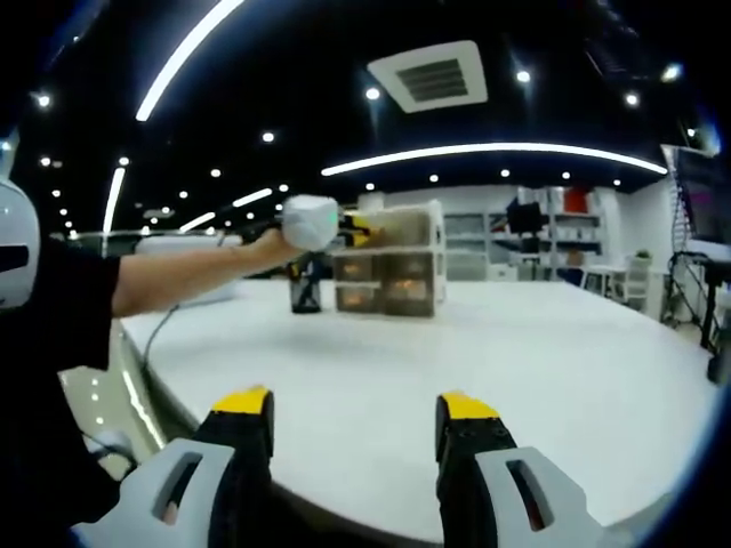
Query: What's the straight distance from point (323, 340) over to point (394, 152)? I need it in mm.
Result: 4101
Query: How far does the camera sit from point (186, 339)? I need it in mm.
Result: 368
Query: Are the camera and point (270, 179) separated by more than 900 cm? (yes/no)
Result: no
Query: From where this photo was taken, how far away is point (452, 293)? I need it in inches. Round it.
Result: 31
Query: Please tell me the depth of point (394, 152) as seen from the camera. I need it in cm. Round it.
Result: 370
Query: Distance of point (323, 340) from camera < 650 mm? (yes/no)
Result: yes
